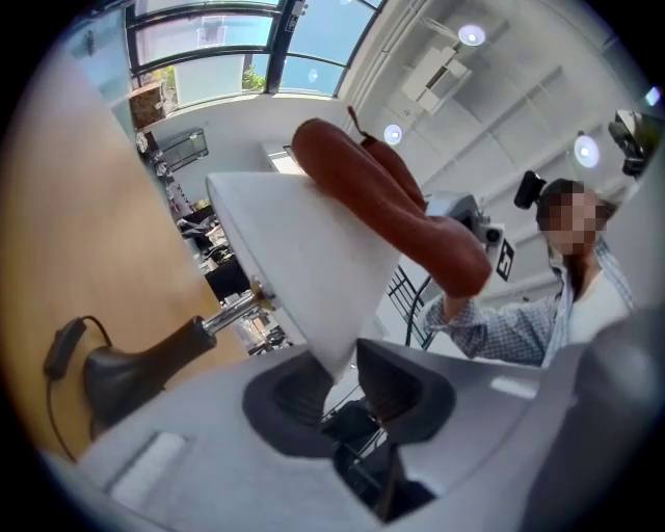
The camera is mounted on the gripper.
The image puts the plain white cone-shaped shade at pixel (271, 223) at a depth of 8.8 centimeters.
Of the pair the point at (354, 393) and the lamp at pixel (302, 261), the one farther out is the point at (354, 393).
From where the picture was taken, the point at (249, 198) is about 8.5 centimeters away.
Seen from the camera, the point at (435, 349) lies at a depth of 254.9 centimeters.
